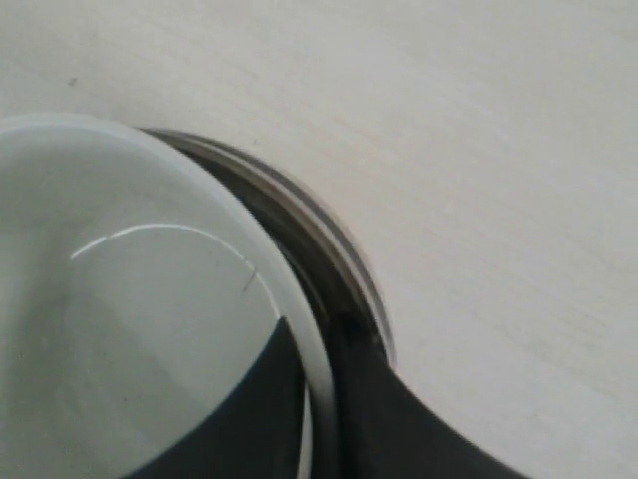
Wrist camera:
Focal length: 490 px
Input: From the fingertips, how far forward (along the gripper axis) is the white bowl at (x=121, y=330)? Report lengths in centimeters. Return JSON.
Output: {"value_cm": 4}
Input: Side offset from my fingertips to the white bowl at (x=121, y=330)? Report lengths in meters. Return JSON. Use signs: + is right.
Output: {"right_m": -0.06}
